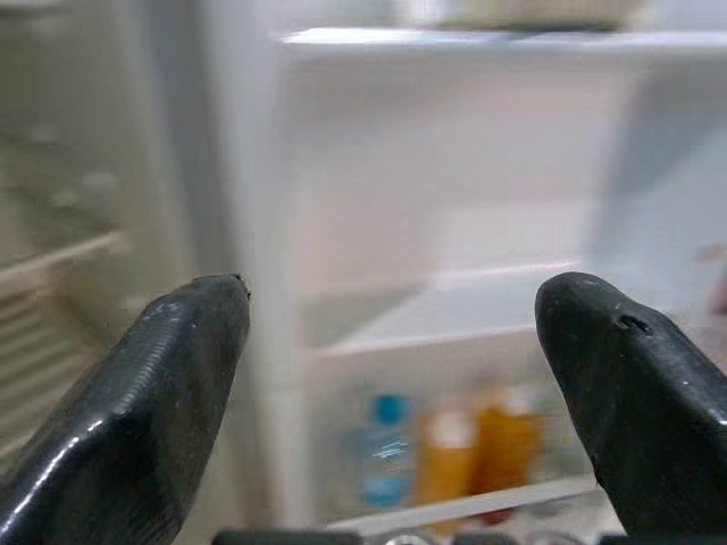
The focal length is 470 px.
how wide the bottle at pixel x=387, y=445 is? ~53 millimeters.
